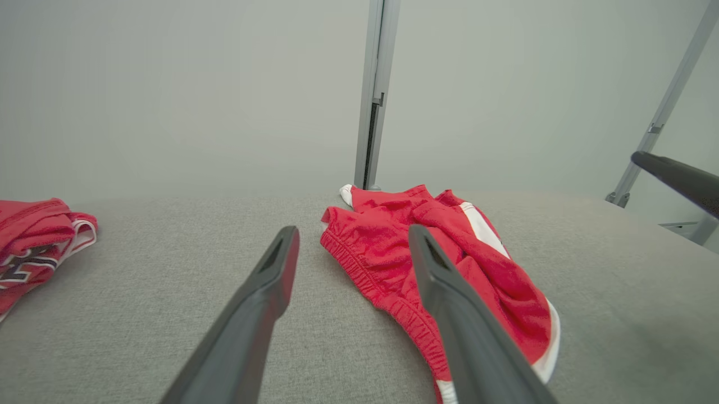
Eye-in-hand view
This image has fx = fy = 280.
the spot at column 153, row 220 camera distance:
34.4 centimeters
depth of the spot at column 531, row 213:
45.9 centimeters
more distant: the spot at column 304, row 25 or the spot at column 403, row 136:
the spot at column 403, row 136
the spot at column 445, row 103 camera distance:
75.3 centimeters
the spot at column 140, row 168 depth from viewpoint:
67.2 centimeters
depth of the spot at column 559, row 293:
27.8 centimeters
